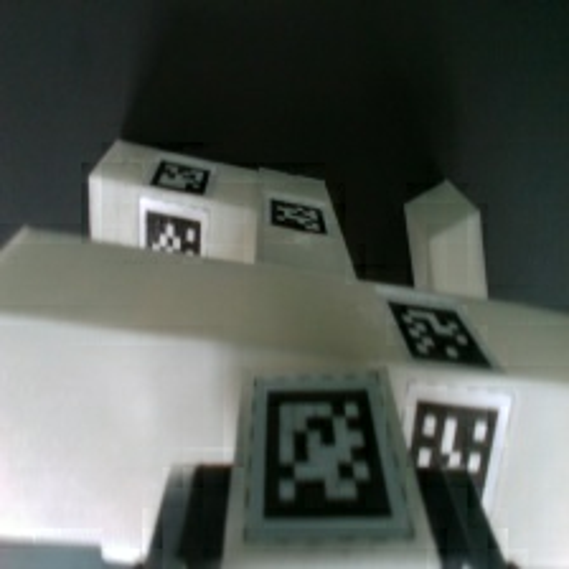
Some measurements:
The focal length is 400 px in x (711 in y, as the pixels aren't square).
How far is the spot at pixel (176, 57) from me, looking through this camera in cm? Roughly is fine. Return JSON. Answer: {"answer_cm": 17}
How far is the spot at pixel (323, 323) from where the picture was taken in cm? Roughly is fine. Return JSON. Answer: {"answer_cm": 10}
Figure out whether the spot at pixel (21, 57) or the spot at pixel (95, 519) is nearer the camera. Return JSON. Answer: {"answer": "spot at pixel (95, 519)"}
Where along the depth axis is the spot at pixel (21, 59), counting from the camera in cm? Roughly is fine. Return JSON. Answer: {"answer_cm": 16}
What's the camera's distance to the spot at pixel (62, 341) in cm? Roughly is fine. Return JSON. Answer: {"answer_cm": 9}
